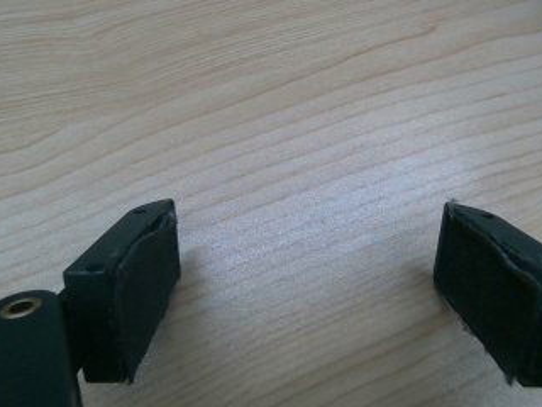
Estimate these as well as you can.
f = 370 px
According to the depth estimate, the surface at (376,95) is 14.2 cm from the camera.
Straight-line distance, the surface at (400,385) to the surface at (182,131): 10.5 cm.
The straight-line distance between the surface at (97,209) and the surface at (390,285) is 9.3 cm.
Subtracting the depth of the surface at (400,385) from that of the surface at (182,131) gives 3.6 cm.
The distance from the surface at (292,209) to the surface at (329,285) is 2.7 cm.
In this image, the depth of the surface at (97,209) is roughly 11.5 cm.
